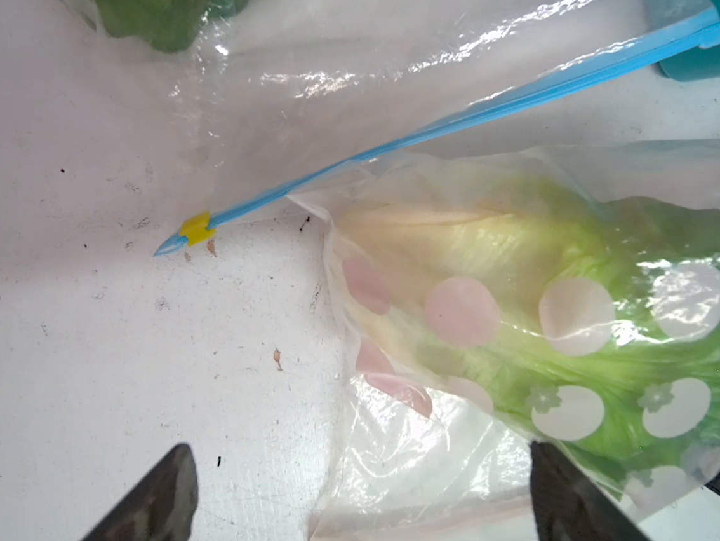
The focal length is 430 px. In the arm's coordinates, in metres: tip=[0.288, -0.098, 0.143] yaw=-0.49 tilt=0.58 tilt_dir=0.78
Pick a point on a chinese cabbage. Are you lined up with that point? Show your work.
Chinese cabbage: at (508, 245)
Going straight down, the gripper lands at: (313, 355)
Offset right in the picture ≈ 0.060 m
Offset up in the picture ≈ 0.050 m
Picture right, in the arm's axes = (cos(yaw), sin(yaw)) = (cos(-0.49), sin(-0.49)) = (0.882, -0.471)
Picture up, in the arm's axes = (-sin(yaw), cos(yaw)) = (0.471, 0.882)
Move = offset right × picture right + offset up × picture up = 0.060 × (0.882, -0.471) + 0.050 × (0.471, 0.882) = (0.076, 0.016) m
New position = tip + move = (0.288, -0.098) + (0.076, 0.016) = (0.364, -0.082) m
Distance to move = √(0.076² + 0.016²) = 0.078 m
Lined up (within 0.02 m)? 0.078 ≥ 0.02, so no
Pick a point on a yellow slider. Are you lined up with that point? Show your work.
Yellow slider: at (199, 234)
Going straight down, the gripper lands at: (313, 355)
Offset right in the picture ≈ -0.058 m
Offset up in the picture ≈ 0.058 m
Picture right, in the arm's axes = (cos(yaw), sin(yaw)) = (cos(-0.49), sin(-0.49)) = (0.882, -0.471)
Picture up, in the arm's axes = (-sin(yaw), cos(yaw)) = (0.471, 0.882)
Move = offset right × picture right + offset up × picture up = -0.058 × (0.882, -0.471) + 0.058 × (0.471, 0.882) = (-0.024, 0.078) m
New position = tip + move = (0.288, -0.098) + (-0.024, 0.078) = (0.264, -0.020) m
Distance to move = √((-0.024)² + 0.078²) = 0.082 m
Lined up (within 0.02 m)? 0.082 ≥ 0.02, so no
